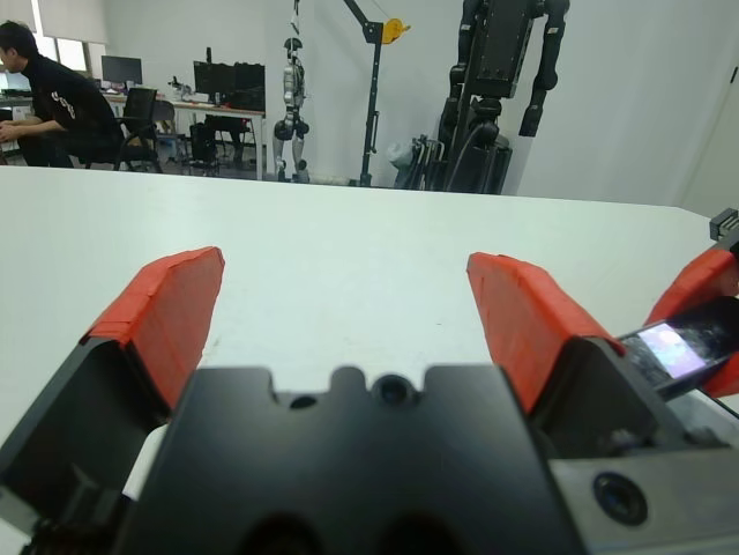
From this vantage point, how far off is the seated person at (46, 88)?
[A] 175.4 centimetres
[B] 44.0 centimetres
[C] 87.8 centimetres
A
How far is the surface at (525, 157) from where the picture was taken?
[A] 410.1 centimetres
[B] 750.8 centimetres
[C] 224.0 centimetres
C
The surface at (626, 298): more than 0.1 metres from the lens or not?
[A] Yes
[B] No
A
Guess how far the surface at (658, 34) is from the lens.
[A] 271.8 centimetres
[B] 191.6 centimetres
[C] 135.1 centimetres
B
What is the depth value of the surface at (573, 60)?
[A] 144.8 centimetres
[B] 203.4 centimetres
B
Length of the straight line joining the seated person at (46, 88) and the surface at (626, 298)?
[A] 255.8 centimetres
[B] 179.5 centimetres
A
